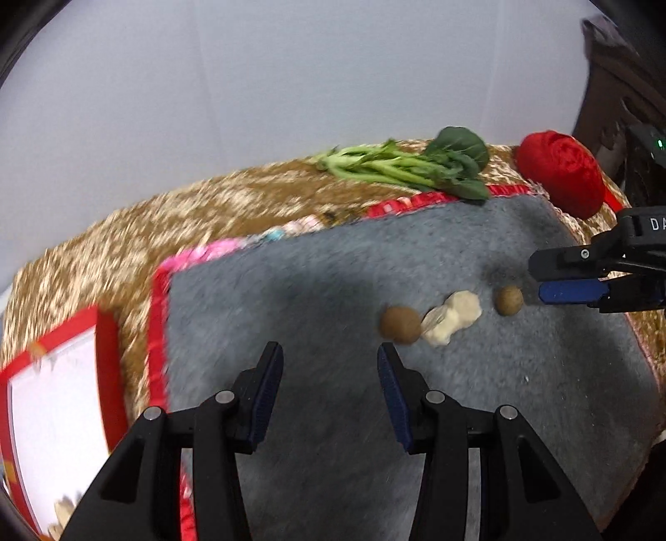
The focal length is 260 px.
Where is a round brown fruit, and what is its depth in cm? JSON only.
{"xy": [401, 322], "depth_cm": 14.4}
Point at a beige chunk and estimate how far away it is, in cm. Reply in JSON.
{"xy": [461, 308], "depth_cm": 14.6}
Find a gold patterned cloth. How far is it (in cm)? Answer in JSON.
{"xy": [125, 249], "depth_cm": 19.1}
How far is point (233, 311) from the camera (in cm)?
15.5
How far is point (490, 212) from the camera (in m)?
0.209
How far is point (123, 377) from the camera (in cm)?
12.9
